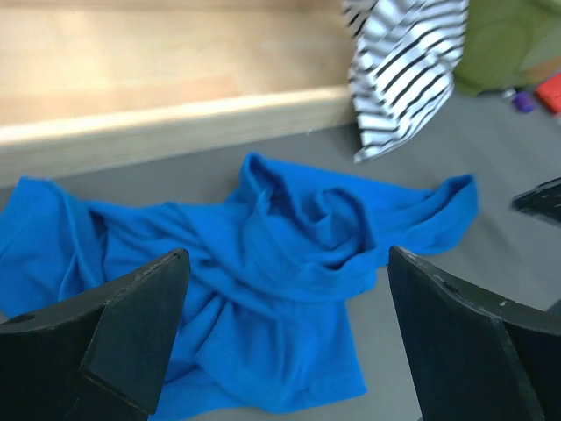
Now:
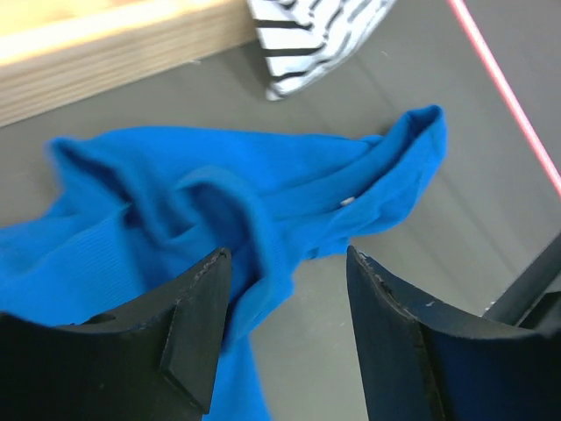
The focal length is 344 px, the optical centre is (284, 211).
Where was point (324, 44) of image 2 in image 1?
[397, 128]
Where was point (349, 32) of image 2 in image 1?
[411, 124]
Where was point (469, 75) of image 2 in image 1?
[490, 164]
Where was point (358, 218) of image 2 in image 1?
[421, 237]
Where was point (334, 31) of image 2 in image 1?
[402, 122]
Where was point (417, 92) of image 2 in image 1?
[454, 170]
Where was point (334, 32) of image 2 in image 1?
[402, 123]
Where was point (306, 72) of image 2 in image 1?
[383, 145]
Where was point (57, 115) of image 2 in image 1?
[228, 151]
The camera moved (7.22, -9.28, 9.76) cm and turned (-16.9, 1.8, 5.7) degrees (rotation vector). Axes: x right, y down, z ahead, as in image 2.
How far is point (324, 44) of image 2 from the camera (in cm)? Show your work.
Match in image 1: (397, 128)
Lens distortion: small
With the camera's turn undone = (397, 128) rotated by (16.9, -1.8, -5.7) degrees = (384, -2)
Disparity in x = 384 - 324 = 60 px
Pixels from centre = 384 - 284 = 100 px
Depth = (focal length * move right - pixels from centre * move ahead) / disparity = (344 * 7.22 - 100 * 9.76) / 60 = (2483.68 - 976) / 60 = 1507.68 / 60 = 25.1 cm
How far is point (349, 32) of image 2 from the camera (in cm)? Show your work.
Match in image 1: (411, 124)
Lens distortion: small
With the camera's turn undone = (411, 124) rotated by (16.9, -1.8, -5.7) degrees = (399, -9)
Disparity in x = 399 - 349 = 50 px
Pixels from centre = 399 - 284 = 115 px
Depth = (focal length * move right - pixels from centre * move ahead) / disparity = (344 * 7.22 - 115 * 9.76) / 50 = (2483.68 - 1122.4) / 50 = 1361.28 / 50 = 27.2 cm
